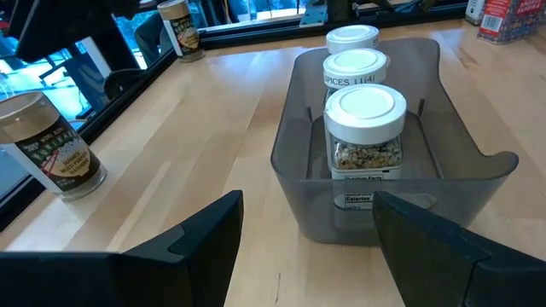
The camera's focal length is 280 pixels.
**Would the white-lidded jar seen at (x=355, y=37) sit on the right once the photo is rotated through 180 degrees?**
no

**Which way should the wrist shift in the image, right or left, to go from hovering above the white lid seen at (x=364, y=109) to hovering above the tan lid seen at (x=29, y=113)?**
left

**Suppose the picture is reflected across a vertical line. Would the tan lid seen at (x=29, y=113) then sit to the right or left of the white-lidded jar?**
right

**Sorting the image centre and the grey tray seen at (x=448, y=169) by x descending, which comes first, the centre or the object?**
the object

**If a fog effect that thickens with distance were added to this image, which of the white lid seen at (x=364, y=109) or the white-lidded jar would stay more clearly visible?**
the white lid

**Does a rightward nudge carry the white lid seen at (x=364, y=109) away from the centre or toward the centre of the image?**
away from the centre

